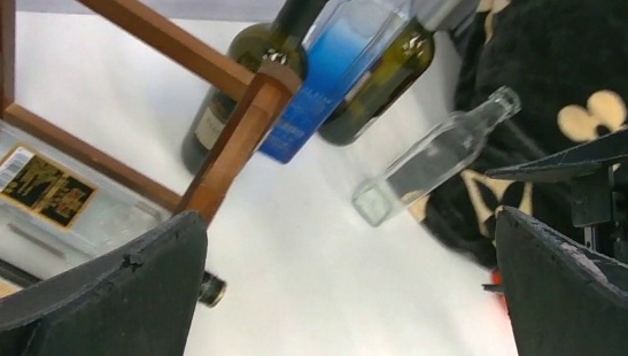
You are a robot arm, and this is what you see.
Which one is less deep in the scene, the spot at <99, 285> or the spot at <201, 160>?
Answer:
The spot at <99, 285>, I think.
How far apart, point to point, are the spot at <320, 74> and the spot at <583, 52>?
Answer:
35.1 cm
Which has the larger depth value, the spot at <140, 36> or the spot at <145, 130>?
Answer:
The farther one is the spot at <145, 130>.
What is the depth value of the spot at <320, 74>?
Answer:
Its depth is about 49.7 cm.
